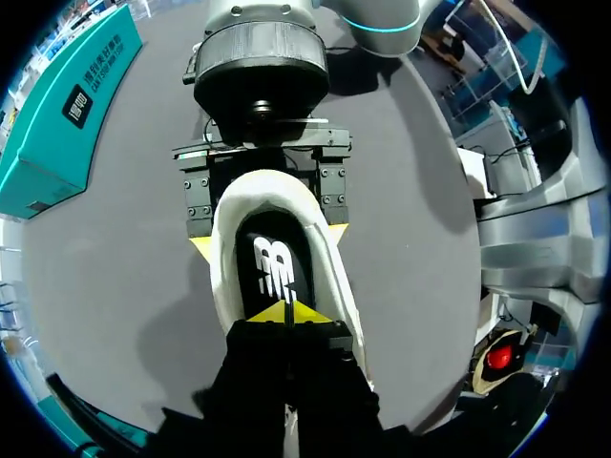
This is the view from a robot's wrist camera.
In camera coordinates, the dark insole at (x=272, y=267) has a depth of 150 millimeters.
Taking depth into account, the dark insole at (x=272, y=267) and point (x=342, y=81) are 280 millimeters apart.
The segment joining point (x=334, y=120) and point (x=136, y=281) has a length of 303 millimeters.
From the viewpoint of this photo, point (x=200, y=122) is 199 millimeters away.
The estimated depth of point (x=305, y=337) from the camera is 77 millimeters.
Looking through the camera, point (x=209, y=85) is about 62 millimeters away.
